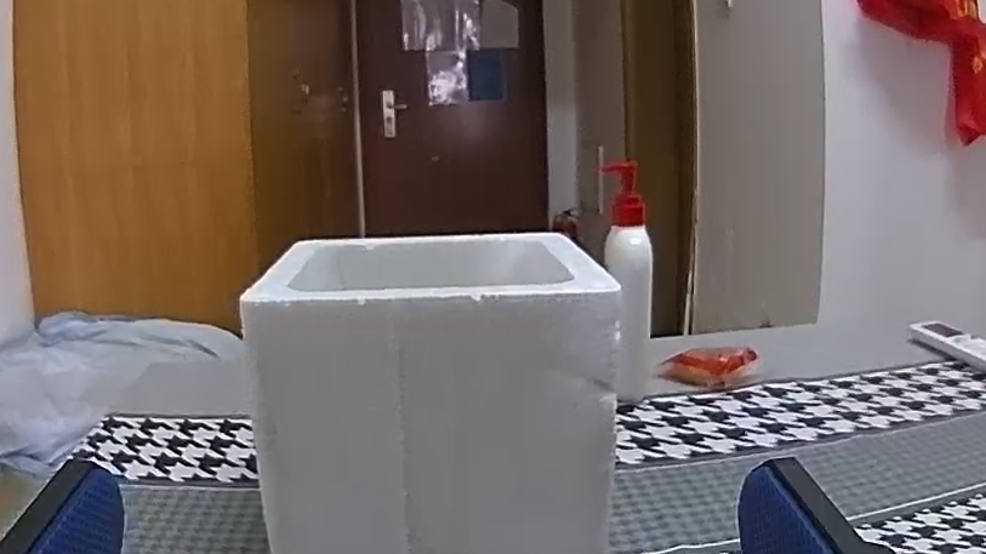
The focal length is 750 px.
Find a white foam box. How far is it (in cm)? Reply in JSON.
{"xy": [433, 384], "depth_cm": 34.6}
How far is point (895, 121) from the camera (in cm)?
148.5
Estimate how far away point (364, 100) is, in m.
4.112
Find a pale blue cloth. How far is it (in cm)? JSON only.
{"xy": [43, 389], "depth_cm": 131.8}
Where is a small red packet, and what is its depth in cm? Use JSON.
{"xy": [702, 367], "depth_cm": 63.5}
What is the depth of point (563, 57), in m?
4.081
